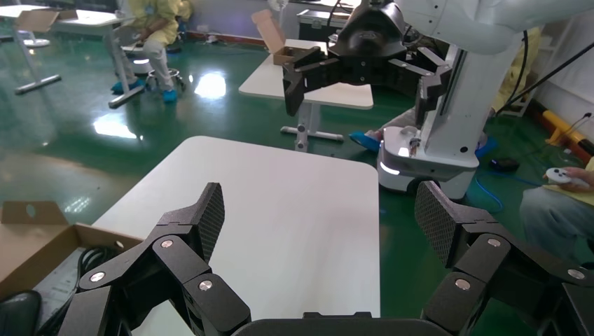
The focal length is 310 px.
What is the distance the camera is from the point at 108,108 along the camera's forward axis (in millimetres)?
2825

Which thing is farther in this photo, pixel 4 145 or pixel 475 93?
pixel 4 145

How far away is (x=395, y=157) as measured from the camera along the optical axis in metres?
1.874

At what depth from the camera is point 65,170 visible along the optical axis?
2005 millimetres

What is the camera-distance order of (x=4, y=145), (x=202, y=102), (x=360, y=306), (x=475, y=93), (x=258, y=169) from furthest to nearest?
(x=202, y=102) → (x=4, y=145) → (x=475, y=93) → (x=258, y=169) → (x=360, y=306)

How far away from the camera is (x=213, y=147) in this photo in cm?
92.7

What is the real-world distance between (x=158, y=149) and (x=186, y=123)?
467mm

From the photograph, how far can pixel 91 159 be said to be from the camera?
6.963ft

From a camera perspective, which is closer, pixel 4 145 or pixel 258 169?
pixel 258 169

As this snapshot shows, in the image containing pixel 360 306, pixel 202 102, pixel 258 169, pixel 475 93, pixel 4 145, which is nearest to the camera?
pixel 360 306

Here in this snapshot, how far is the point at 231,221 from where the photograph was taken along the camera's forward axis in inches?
26.28

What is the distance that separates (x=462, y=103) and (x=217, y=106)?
219.9 cm

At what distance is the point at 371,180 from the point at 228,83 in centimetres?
310.0

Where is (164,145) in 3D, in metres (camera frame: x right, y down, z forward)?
(-1.018, -0.198, 2.330)

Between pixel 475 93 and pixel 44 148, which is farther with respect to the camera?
pixel 44 148

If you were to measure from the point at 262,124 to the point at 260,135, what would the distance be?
7.82 inches

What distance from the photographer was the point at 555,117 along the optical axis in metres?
2.961

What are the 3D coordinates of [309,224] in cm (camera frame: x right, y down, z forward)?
(2.7, 11.6, 67.3)

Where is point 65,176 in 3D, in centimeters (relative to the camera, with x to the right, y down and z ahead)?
(-149.9, 3.2, 195.0)

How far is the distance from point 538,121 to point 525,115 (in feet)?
0.762

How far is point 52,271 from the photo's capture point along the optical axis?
0.527 m

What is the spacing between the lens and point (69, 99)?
9.712 ft

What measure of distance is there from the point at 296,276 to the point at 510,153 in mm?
2856
